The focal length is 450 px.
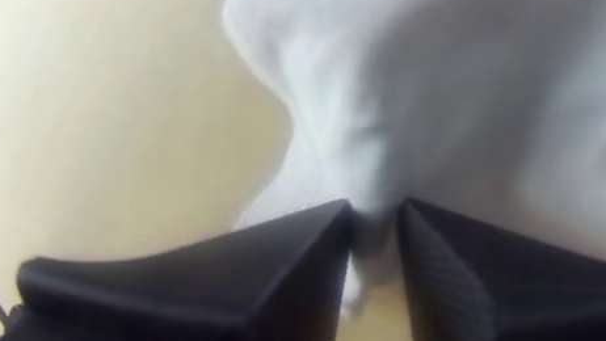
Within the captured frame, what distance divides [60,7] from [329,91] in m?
0.137

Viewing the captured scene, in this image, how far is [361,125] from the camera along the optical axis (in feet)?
0.389

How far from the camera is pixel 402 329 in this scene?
0.141 meters

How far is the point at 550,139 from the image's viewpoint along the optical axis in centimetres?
11.1

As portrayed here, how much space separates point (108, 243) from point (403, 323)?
0.125 m

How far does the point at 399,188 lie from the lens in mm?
117

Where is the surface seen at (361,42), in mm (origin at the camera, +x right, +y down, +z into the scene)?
(15, -33, 114)

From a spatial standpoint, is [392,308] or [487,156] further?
[392,308]

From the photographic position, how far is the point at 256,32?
13.1 cm

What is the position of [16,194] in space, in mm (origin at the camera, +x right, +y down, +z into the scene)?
(-155, 20, 208)

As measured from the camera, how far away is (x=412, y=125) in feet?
0.377

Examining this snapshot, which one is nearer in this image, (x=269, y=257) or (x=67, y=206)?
(x=269, y=257)

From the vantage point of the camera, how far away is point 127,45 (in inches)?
6.30

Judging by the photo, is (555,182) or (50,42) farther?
(50,42)

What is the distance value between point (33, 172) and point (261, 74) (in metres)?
0.140

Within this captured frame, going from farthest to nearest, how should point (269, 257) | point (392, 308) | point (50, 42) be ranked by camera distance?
point (50, 42) → point (392, 308) → point (269, 257)

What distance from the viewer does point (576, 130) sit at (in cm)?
10.7

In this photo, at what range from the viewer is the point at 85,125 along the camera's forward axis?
0.176 metres

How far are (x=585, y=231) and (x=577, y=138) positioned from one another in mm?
28

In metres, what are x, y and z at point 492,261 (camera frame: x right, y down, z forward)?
(0.026, 0.014, 0.059)

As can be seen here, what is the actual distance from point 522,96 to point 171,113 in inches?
4.59

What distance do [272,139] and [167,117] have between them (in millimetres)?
43

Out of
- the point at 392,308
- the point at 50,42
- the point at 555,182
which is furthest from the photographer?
the point at 50,42
